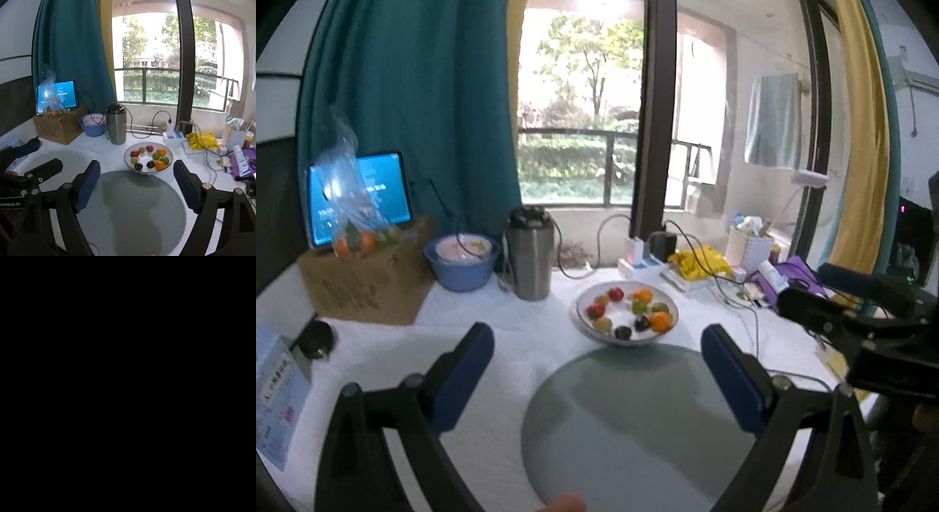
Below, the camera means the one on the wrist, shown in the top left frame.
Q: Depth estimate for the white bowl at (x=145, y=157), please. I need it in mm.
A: About 446 millimetres
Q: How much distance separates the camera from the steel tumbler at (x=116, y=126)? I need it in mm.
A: About 504 millimetres
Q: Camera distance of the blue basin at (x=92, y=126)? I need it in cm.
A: About 55.1 centimetres
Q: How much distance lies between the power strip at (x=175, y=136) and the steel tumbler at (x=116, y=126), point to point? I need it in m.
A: About 0.274 metres
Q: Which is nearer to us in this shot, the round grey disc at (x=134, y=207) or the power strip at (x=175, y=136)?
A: The round grey disc
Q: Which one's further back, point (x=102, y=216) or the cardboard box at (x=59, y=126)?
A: The cardboard box at (x=59, y=126)
